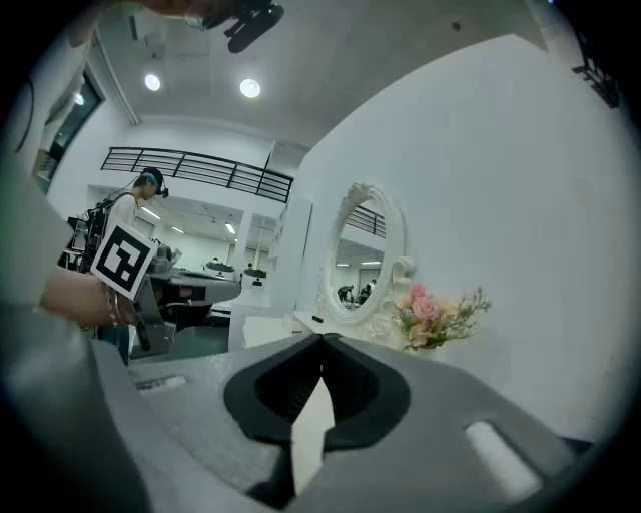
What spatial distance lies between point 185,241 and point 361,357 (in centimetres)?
733.9

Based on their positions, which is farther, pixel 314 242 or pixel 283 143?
pixel 283 143

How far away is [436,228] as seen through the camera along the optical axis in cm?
37.9

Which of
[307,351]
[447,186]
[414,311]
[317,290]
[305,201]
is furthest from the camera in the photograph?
[305,201]

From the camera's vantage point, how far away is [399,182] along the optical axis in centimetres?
53.6

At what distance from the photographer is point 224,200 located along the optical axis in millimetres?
3167

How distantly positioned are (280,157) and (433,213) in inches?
202.61

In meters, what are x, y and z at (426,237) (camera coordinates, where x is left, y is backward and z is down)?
(-0.314, -0.405, -0.057)

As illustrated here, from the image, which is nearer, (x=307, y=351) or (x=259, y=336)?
(x=307, y=351)

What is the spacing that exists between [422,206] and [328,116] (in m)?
5.023

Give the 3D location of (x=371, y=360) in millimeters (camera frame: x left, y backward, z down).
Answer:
(-26, -69, 55)

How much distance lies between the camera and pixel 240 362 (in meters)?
0.061

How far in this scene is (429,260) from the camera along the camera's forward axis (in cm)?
38.4

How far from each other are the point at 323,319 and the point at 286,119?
17.499 feet

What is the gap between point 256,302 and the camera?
145.3 centimetres

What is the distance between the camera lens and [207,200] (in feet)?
9.903

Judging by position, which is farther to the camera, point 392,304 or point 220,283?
point 392,304

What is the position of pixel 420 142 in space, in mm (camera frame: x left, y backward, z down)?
(-389, -455, -455)

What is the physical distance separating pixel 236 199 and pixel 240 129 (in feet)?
8.801

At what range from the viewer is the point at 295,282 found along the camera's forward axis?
1.484 meters

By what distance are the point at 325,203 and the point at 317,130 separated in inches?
168.93

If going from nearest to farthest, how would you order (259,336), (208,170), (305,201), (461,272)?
(461,272) < (259,336) < (305,201) < (208,170)

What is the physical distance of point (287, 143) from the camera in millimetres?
4173
